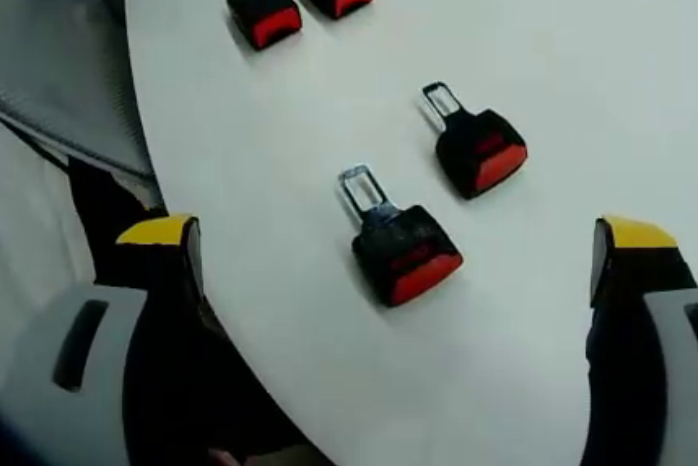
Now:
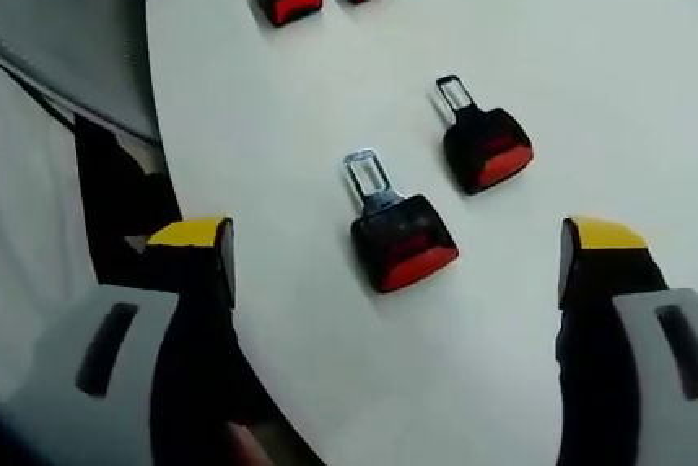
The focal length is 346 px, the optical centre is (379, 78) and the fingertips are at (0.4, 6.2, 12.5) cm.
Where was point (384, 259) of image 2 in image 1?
[389, 272]
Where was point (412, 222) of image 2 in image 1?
[412, 233]
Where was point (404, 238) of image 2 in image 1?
[406, 250]
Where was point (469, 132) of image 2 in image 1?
[460, 137]
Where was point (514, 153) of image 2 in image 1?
[509, 154]
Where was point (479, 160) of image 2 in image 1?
[473, 164]
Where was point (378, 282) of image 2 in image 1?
[385, 297]
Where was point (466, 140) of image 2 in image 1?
[458, 146]
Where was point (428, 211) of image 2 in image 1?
[427, 220]
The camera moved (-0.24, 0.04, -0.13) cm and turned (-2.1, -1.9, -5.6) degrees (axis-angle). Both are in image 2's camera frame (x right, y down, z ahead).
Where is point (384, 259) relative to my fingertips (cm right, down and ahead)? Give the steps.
Match in image 1: (389, 272)
Lens distortion: too large to triangulate
Depth ≈ 16.6 cm
Right of the camera ≈ 0.3 cm
Down from the camera ≈ 9.6 cm
From the fingertips = (right, down, depth) − fingertips = (0.3, 9.6, 16.6) − (0.4, 6.2, 12.5) = (-0.1, 3.4, 4.1) cm
Is that point where the fingertips would close? no
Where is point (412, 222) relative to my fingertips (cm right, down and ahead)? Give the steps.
Match in image 1: (412, 233)
Lens distortion: small
With the camera's turn undone = (412, 233) rotated by (2.1, 1.9, 5.6) degrees = (408, 221)
Shift in x = 408 − 412 = -4 px, too small to triangulate
Depth ≈ 18.0 cm
Right of the camera ≈ 1.8 cm
Down from the camera ≈ 8.0 cm
From the fingertips = (right, down, depth) − fingertips = (1.8, 8.0, 18.0) − (0.4, 6.2, 12.5) = (1.4, 1.8, 5.5) cm
Is that point where the fingertips would close? no
